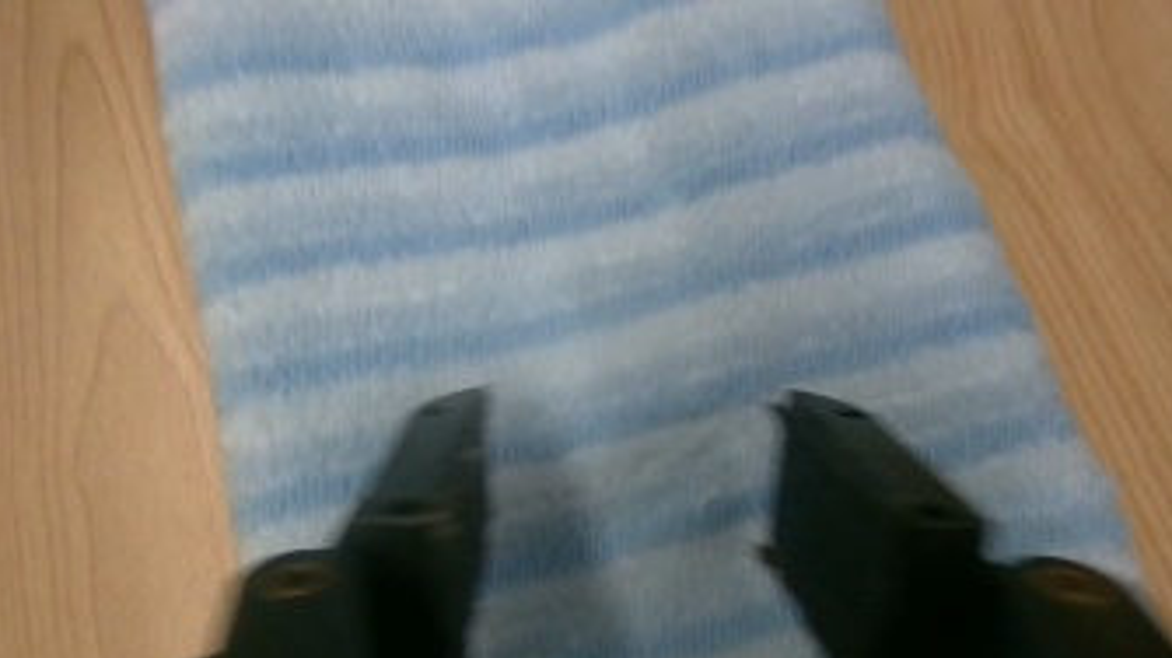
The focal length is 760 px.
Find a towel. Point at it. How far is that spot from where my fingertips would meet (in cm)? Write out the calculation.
Where the fingertips would meet: pixel (618, 463), depth ≈ 11.2 cm
Towel: pixel (613, 208), depth ≈ 15.6 cm
Ahead = object depth - fingertip depth = 15.6 - 11.2 = 4.4 cm
Right of the fingertips ≈ 0.3 cm
Down from the fingertips ≈ -5.0 cm
Straight-line distance = √(ahead² + right² + down²) = √(4.4² + 0.3² + (-5.0)²) = 6.7 cm
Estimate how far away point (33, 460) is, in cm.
13.9
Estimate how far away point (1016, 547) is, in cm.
14.0
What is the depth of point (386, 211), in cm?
15.3
